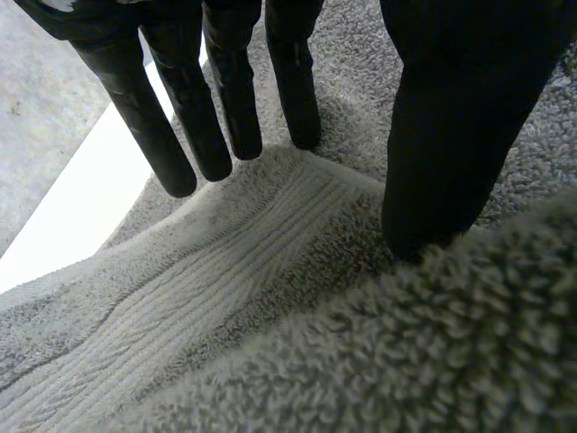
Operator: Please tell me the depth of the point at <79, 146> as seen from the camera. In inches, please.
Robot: Somewhere near 25.6 in.
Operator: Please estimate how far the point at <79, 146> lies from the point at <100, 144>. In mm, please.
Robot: Approximately 95 mm.
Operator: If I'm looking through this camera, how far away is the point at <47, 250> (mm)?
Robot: Roughly 436 mm.
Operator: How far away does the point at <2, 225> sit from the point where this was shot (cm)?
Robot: That's 51.5 cm.
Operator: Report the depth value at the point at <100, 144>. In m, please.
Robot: 0.588 m from the camera.
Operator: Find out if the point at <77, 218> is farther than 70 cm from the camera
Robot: no
